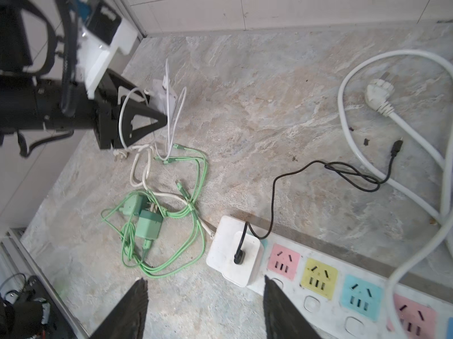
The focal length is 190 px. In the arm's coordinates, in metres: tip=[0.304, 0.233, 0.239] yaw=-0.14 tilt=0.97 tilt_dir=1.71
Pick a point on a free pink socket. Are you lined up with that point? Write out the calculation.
Free pink socket: pixel (284, 261)
Going straight down, the gripper lands at: (248, 284)
Error right in the image ≈ 0.040 m
Error up in the image ≈ 0.025 m
Image right, in the arm's axes = (cos(yaw), sin(yaw)) = (cos(-0.14), sin(-0.14)) = (0.990, -0.140)
Image up, in the arm's axes = (-sin(yaw), cos(yaw)) = (0.140, 0.990)
Move = error right · image right + error up · image up = 0.040 · (0.990, -0.140) + 0.025 · (0.140, 0.990) = (0.043, 0.019) m
New position = tip + move = (0.304, 0.233) + (0.043, 0.019) = (0.347, 0.252) m
Length of the move = √(0.043² + 0.019²) = 0.047 m
Lined up (within 0.02 m)? 0.047 ≥ 0.02, so no
